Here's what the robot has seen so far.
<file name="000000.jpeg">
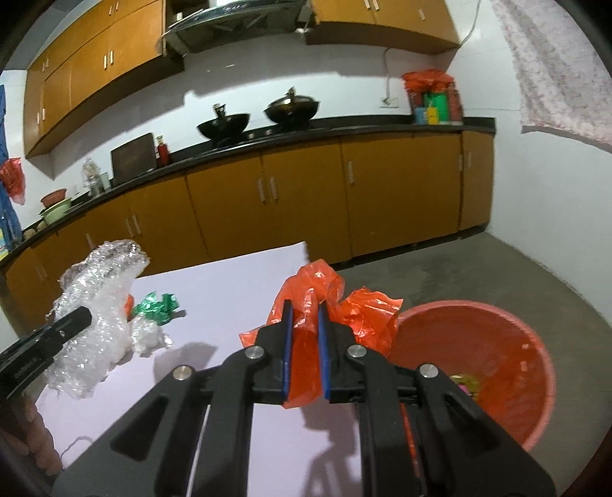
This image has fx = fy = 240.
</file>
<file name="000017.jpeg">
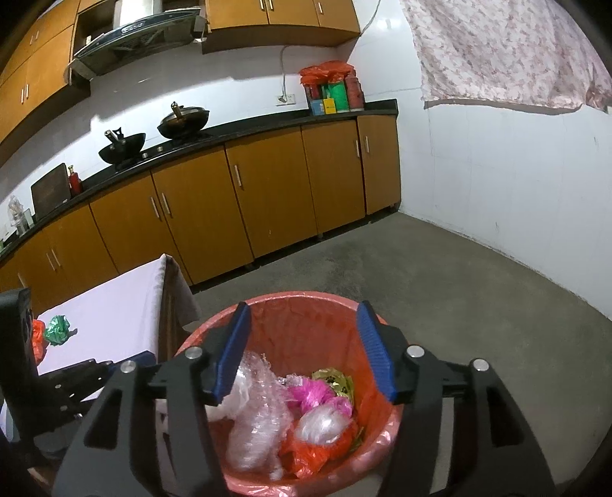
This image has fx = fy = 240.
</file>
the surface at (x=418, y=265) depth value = 1.12 metres
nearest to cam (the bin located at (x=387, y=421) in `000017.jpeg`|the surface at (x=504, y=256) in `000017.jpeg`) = The bin located at (x=387, y=421) in `000017.jpeg`
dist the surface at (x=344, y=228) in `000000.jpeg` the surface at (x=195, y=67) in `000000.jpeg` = 1.53 metres
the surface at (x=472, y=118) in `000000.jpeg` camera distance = 1.20 metres
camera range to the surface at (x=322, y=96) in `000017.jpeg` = 1.51 metres
